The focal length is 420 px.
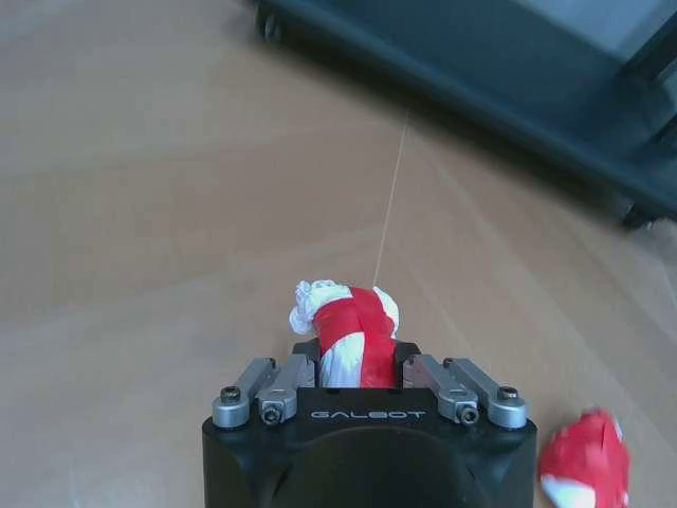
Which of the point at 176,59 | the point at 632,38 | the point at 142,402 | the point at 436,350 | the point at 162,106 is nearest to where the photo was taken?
the point at 142,402

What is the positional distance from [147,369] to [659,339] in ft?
1.569

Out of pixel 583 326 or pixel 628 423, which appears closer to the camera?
pixel 628 423

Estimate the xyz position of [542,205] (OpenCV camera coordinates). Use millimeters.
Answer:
(245, -60, 481)

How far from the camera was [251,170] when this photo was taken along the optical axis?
356mm

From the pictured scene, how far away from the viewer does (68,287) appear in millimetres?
241

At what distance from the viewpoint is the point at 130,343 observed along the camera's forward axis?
0.234 m

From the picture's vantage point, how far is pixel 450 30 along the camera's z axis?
18.46 inches

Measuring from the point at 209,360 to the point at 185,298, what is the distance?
0.145ft

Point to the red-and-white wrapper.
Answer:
[350, 332]

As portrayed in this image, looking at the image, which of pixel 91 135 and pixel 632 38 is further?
pixel 632 38

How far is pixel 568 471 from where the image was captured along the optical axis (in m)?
0.246

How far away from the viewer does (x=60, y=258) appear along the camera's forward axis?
0.824ft

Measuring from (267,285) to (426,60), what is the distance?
26.8cm

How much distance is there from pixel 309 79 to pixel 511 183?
10.26 inches

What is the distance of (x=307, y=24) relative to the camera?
37.8 centimetres

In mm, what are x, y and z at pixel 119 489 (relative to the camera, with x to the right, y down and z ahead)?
(-99, 108, 191)

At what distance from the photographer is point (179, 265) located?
27.6 centimetres
